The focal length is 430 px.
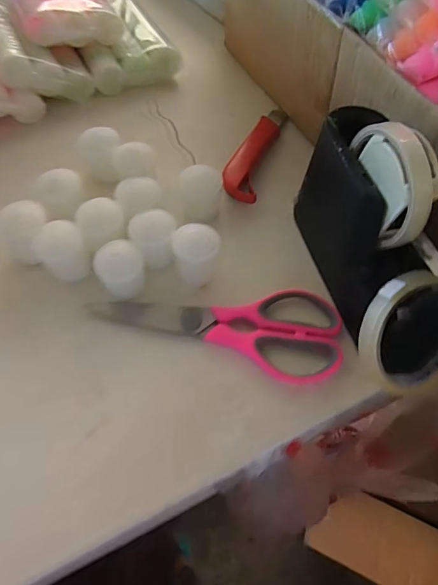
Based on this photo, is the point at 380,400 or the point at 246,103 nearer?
the point at 380,400

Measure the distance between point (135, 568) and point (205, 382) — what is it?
205 mm

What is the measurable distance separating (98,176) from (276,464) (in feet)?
0.971

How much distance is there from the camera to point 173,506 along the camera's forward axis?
28.8 cm

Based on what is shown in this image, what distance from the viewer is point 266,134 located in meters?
0.449

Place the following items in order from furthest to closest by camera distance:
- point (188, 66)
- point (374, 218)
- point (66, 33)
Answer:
1. point (188, 66)
2. point (66, 33)
3. point (374, 218)

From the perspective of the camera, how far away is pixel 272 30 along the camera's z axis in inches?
17.04

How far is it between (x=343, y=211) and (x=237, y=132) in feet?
0.662

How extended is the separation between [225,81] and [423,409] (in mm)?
448

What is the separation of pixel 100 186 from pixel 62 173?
0.040m

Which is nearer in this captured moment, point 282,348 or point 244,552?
point 282,348

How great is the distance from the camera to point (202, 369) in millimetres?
328

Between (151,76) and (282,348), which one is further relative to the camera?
(151,76)

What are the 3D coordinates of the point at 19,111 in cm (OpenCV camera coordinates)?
(-20.9, -18.9, 45.3)

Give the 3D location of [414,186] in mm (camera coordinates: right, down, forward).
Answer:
(122, -66, 270)

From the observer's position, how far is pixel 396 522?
0.720m

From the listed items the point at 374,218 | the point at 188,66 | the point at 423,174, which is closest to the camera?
the point at 423,174

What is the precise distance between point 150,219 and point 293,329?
0.145 m

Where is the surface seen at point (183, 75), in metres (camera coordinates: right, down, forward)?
(-0.043, -0.262, 0.522)

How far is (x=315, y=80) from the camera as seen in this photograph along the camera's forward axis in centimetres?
40.2

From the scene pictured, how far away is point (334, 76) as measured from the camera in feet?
1.225

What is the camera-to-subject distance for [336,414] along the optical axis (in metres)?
0.320

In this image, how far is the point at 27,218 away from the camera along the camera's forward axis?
0.341 metres
